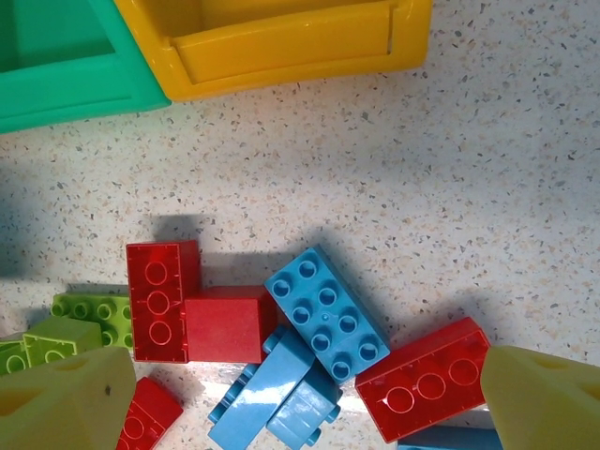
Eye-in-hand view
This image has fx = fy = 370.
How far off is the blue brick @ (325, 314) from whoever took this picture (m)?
roughly 0.179 m

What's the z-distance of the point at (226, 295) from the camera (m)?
roughly 0.183 m

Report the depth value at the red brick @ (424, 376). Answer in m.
roughly 0.169 m

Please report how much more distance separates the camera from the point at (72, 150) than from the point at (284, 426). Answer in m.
roughly 0.051 m

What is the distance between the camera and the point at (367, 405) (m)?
roughly 0.173 m

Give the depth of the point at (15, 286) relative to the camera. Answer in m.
roughly 0.237 m

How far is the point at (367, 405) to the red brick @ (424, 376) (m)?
roughly 0.030 m

